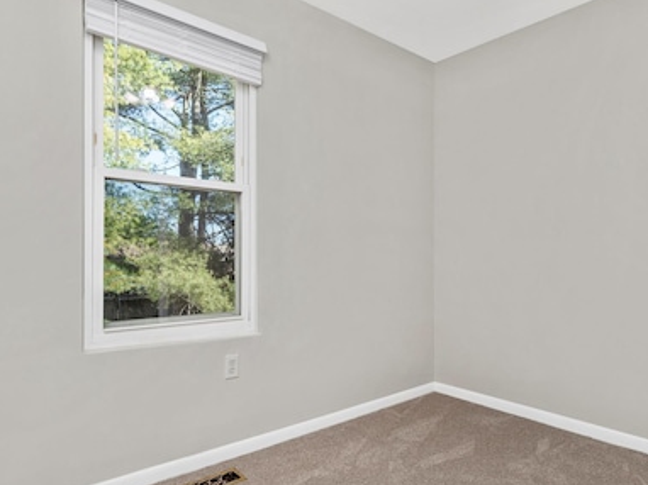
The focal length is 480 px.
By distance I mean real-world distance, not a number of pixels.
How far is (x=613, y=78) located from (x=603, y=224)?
0.80 metres

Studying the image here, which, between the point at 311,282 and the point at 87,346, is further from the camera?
the point at 311,282

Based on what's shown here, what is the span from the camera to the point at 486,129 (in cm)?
312

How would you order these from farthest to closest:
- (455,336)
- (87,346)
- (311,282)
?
(455,336) → (311,282) → (87,346)

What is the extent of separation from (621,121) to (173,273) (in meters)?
2.47

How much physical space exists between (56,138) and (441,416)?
8.31 feet

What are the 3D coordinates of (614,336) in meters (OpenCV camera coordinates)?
(1.58, 0.51, 2.47)

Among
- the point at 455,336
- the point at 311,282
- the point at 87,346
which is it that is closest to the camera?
the point at 87,346

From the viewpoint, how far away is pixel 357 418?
2.95m

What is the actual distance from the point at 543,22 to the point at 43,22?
263cm

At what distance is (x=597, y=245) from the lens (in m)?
2.54

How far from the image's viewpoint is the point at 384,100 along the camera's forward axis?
316 cm

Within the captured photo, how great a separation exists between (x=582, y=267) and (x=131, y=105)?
250cm

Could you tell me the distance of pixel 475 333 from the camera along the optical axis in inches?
125

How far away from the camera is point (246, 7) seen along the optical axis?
252 centimetres

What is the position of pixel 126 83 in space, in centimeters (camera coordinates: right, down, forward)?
(-89, -72, 223)

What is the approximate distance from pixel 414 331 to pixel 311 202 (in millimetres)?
1260

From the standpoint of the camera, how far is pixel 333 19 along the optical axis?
9.49ft

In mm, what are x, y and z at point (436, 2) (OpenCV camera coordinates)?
(683, -1440, 2774)

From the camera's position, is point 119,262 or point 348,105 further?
point 348,105

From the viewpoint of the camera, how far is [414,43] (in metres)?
3.24

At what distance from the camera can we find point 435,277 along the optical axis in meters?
3.46

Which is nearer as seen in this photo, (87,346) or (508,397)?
(87,346)
